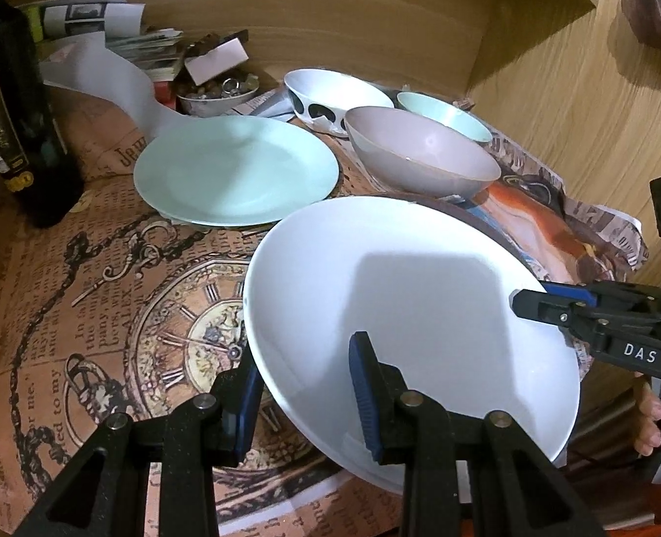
The camera is separated from pixel [502, 418] by 6.8cm.
The camera is separated from pixel [223, 470] by 10.8cm.
The camera is separated from pixel [261, 158] by 27.4cm.
The camera is separated from pixel [280, 258] by 14.5cm.
The camera is separated from pixel [449, 96] by 48.4cm.
The camera is separated from pixel [55, 268] by 15.1cm.
The distance between the lens and pixel [159, 435] is 6.4cm.
The distance from pixel [502, 418] to pixel [55, 268] is 26.8cm.
